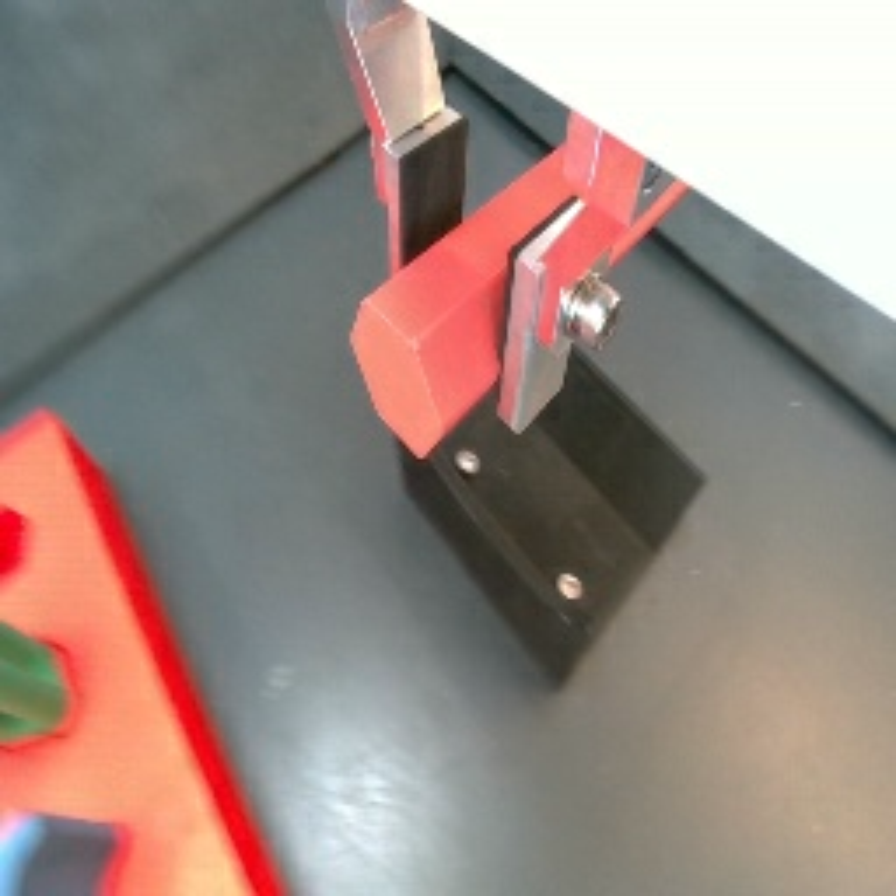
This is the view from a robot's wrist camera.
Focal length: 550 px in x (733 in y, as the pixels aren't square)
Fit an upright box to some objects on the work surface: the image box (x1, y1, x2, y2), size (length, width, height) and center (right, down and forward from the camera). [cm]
- black metal bracket: [402, 354, 704, 679], [11.5, 10.9, 6.8], [5.2, 1.0, 28.2] cm

